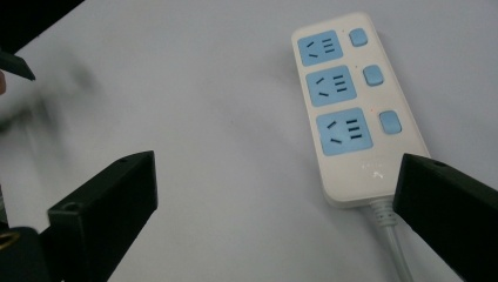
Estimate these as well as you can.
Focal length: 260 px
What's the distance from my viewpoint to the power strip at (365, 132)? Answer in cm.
about 18.1 centimetres
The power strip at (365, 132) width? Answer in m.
about 0.070 metres
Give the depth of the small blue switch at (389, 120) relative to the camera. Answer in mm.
about 180 millimetres
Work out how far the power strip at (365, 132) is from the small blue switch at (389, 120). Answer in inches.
about 0.7 inches
